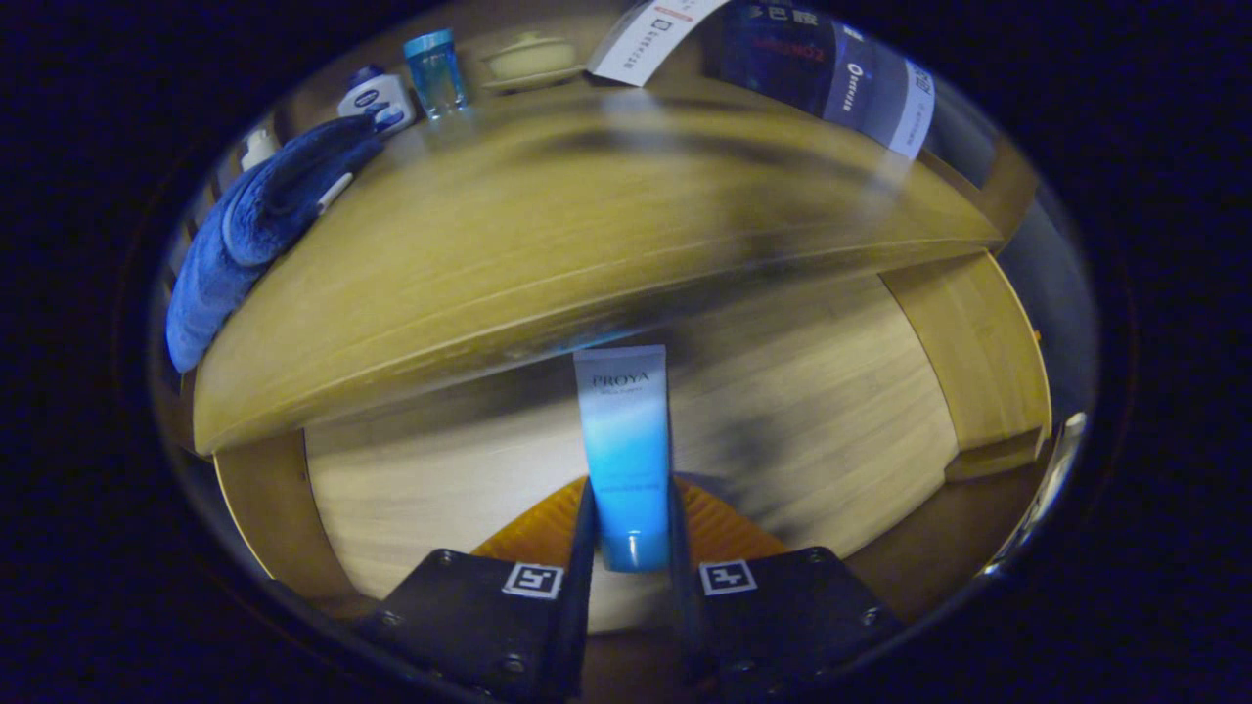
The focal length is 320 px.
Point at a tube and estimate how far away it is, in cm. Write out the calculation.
Location: (624, 450)
Endpoints: (587, 463), (672, 457)
Size in the image = √((672 − 587)² + (463 − 457)²) = 85 px
Physical size ≈ 3.7 cm
Depth = focal length × physical size / size in the image = 320 × 3.7 / 85 = 13.9 cm
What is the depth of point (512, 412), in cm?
15.7
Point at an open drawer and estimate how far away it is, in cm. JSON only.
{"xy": [802, 430], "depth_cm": 15.0}
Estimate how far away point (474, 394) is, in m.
0.160
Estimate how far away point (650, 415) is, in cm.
13.1
